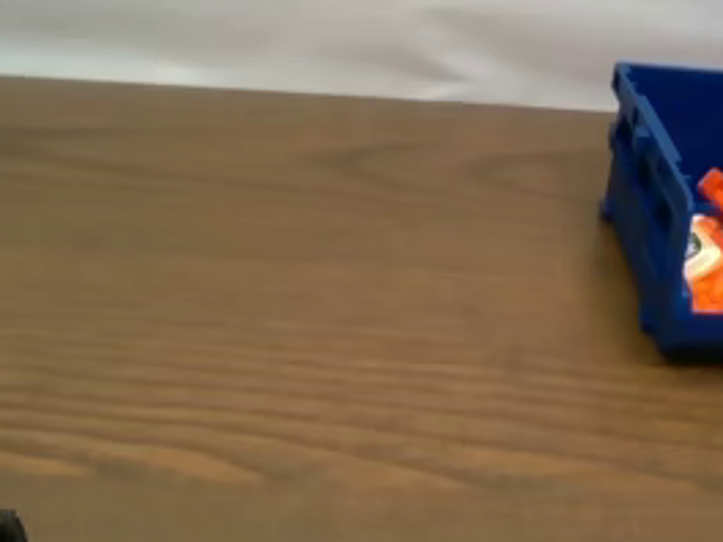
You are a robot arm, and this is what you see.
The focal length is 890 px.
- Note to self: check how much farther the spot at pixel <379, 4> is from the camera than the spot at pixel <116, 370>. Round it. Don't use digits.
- eight inches
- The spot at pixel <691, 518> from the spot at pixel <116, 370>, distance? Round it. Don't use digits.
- nine inches
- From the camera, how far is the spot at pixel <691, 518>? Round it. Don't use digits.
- twelve inches
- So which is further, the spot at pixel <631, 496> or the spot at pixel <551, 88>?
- the spot at pixel <551, 88>
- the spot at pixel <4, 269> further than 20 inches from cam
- no
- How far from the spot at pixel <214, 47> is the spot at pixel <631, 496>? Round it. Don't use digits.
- sixteen inches
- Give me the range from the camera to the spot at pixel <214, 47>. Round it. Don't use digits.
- twenty-four inches
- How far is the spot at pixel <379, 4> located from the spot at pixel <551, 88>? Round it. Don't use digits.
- five inches
